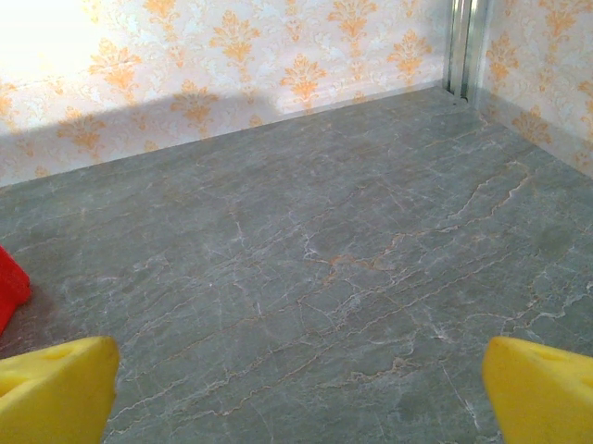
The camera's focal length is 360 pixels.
Point (299,314): less than 0.09 m from camera? Answer: No
what depth is point (28,85) at
I need it in m. Just the number. Answer: 0.410
In the actual world, point (441,261) is how far from point (299,314) in m? Just the number. Answer: 0.098
Estimate depth: point (446,48). I need it in m. Just the number. Answer: 0.473
Which lies at a shorter distance from the camera: point (504,91) or point (338,263)? Answer: point (338,263)
Measured from the camera, is point (109,271) farther than point (441,261)? Answer: Yes
Distance of point (338,263) relative to point (446,48) in m? Just the number. Answer: 0.379
In the actual world, point (504,91) is how far from point (28,85) in m? Just the number. Answer: 0.551
